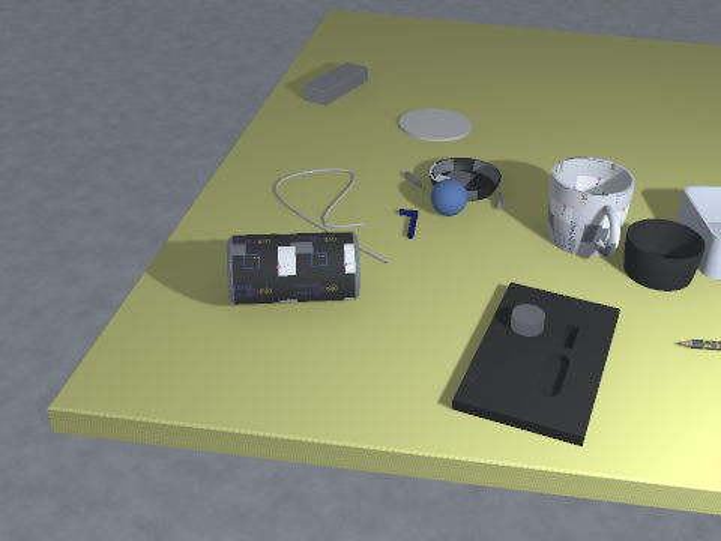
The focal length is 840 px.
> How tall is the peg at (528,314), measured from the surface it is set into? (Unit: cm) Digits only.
1.4
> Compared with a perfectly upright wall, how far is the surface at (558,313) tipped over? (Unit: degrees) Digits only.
90
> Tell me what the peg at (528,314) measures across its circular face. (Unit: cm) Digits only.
3.1
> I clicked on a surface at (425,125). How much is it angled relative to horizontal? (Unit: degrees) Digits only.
0
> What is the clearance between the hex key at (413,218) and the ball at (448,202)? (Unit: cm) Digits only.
1.7
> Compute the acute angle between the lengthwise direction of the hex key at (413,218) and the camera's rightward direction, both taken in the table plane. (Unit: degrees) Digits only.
81
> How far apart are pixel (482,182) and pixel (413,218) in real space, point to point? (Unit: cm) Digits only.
13.1
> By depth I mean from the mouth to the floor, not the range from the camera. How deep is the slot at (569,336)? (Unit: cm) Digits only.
0.9
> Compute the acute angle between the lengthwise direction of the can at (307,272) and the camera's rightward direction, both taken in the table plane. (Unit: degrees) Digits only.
5
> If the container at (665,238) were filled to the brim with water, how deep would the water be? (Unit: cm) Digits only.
3.9
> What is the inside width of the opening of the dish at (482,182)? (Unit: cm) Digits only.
8.3
